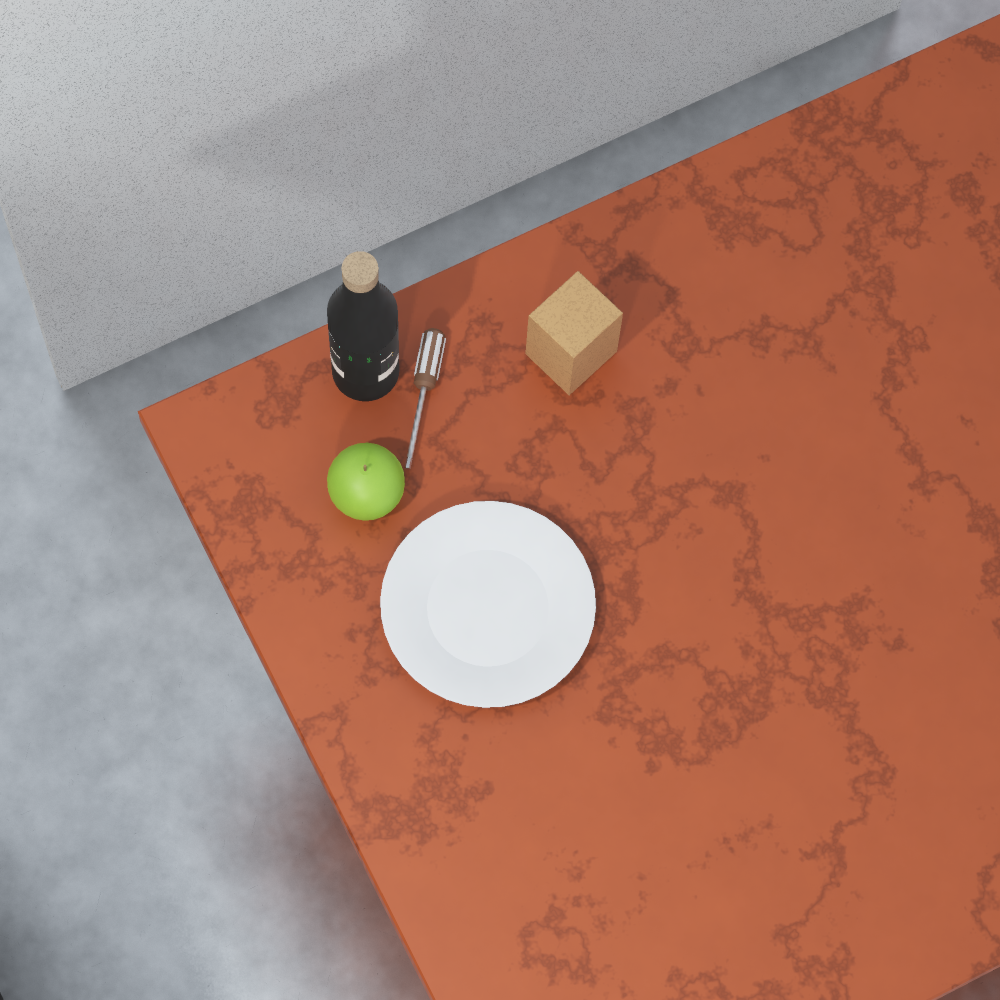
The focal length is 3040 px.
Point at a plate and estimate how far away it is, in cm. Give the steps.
Position in the image: (488, 604)
Edges: (393, 556), (583, 651)
Size in pixels = √((583 − 393)² + (651 − 556)²) = 212 px
Physical size ≈ 18.3 cm
Depth = focal length × physical size / size in pixels = 3040 × 18.3 / 212 = 262.4 cm
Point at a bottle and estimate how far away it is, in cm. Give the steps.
Position in the image: (363, 331)
Edges: (328, 327), (397, 324)
Size in pixels = √((397 − 328)² + (327 − 324)²) = 69 px
Physical size ≈ 5.8 cm
Depth = focal length × physical size / size in pixels = 3040 × 5.8 / 69 = 255.5 cm
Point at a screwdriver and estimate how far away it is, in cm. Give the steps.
Position in the image: (425, 377)
Edges: (407, 468), (435, 328)
Size in pixels = √((435 − 407)² + (468 − 328)²) = 143 px
Physical size ≈ 13.0 cm
Depth = focal length × physical size / size in pixels = 3040 × 13.0 / 143 = 276.4 cm
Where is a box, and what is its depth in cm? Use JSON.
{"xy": [573, 332], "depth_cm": 261.9}
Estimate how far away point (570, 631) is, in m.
2.617
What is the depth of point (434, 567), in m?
2.639
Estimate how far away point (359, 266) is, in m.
2.485
